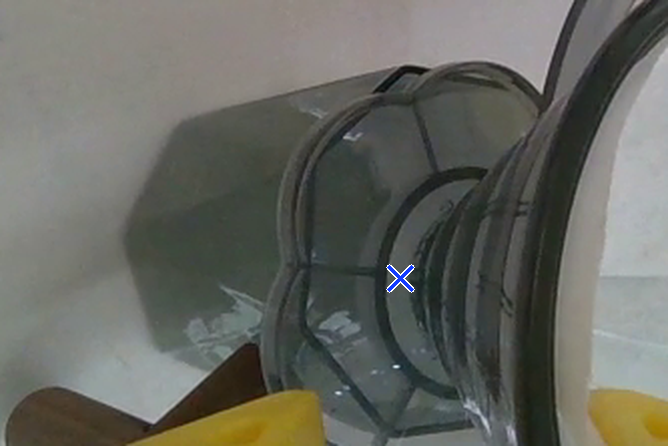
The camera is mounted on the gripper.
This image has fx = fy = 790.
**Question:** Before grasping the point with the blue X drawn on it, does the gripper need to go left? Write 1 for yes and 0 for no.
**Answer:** 1

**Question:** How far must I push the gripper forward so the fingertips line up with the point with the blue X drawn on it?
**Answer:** 2.5 inches

